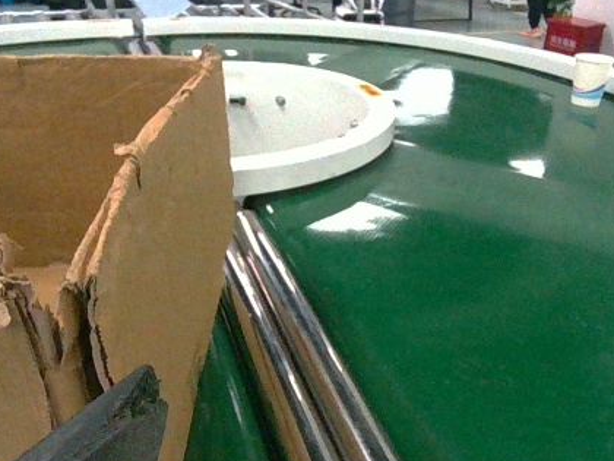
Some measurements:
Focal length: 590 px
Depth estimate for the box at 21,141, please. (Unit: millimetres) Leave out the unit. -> 482
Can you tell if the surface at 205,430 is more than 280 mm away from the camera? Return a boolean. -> true
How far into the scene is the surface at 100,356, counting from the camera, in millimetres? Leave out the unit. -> 187
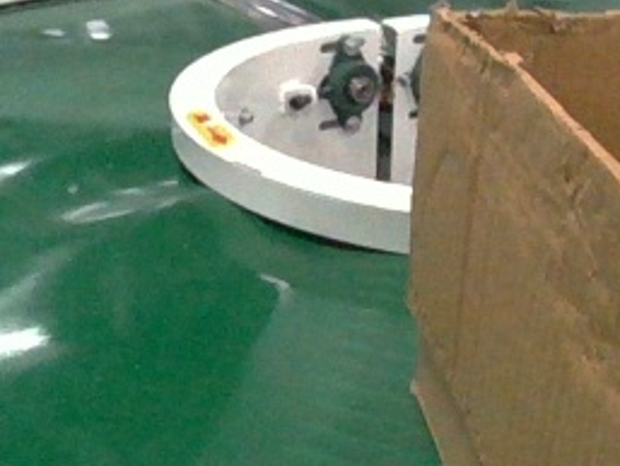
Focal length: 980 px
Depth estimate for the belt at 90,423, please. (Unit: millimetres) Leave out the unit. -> 490
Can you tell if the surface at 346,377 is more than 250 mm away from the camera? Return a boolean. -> true
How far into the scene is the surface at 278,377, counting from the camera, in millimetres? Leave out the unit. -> 532
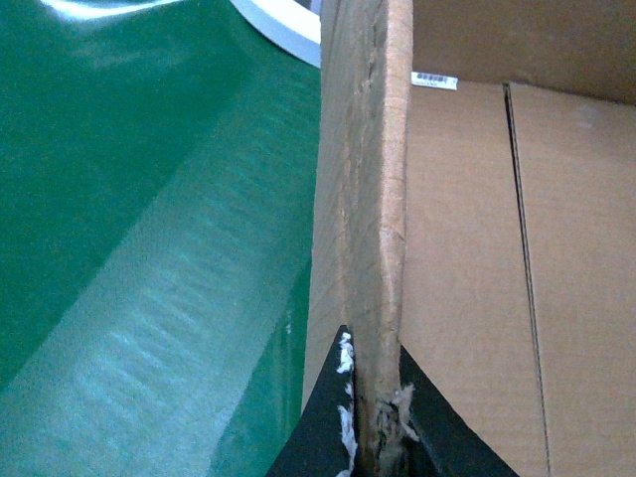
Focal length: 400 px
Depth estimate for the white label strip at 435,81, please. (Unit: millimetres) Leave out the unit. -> 323
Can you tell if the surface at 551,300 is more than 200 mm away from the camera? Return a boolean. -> true
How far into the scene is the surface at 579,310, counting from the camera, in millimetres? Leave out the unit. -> 263
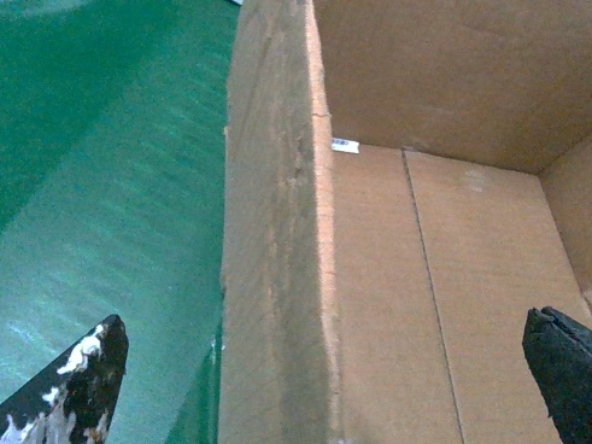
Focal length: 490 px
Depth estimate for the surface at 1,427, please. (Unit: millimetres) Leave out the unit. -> 66
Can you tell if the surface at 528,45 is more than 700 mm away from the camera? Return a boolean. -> false
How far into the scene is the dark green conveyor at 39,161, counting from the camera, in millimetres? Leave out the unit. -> 341
